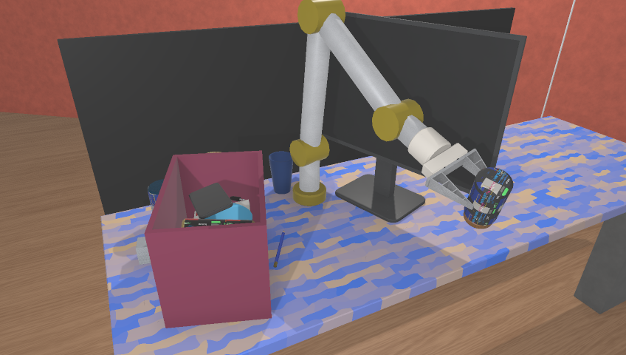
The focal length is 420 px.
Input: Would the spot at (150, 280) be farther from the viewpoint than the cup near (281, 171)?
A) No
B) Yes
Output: A
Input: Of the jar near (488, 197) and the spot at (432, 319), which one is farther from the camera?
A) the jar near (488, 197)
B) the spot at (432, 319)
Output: B
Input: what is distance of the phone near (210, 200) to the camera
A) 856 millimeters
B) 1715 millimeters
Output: A
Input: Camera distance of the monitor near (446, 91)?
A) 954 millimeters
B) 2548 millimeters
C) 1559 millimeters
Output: A
